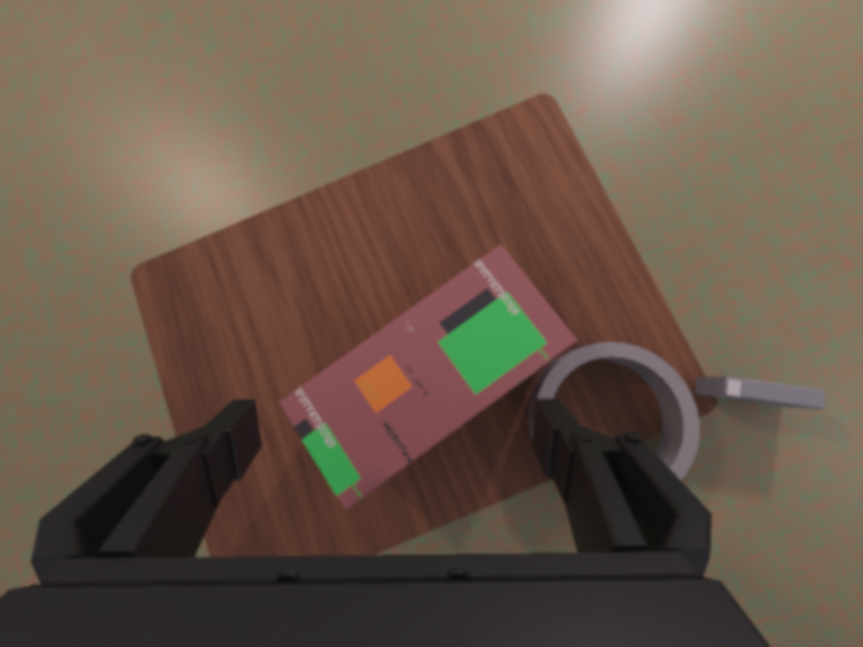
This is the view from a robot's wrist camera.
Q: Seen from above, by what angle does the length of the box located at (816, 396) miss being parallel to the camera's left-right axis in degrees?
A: 9
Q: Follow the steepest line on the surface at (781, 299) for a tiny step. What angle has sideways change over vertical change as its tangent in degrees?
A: 90
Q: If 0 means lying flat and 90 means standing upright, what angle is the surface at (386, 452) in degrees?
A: 0
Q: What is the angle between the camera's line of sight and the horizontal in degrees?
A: 80
